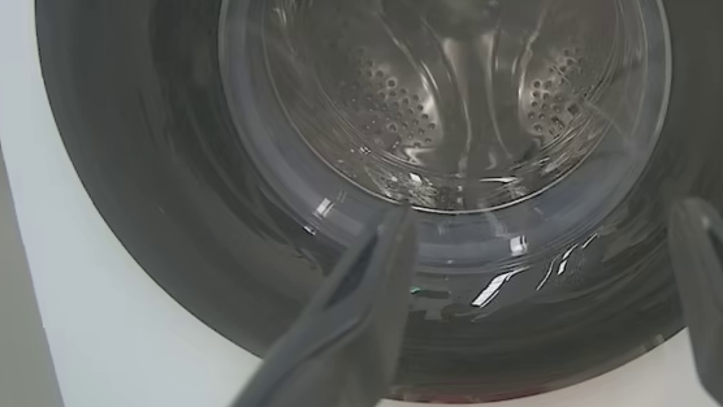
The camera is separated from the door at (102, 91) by 42.4 cm.
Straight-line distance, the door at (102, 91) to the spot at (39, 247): 16.3 cm.
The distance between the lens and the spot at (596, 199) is 45.9 cm.
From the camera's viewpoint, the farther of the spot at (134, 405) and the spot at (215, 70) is the spot at (134, 405).
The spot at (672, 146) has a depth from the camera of 39.1 cm.
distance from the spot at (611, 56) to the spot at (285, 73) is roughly 23.1 cm
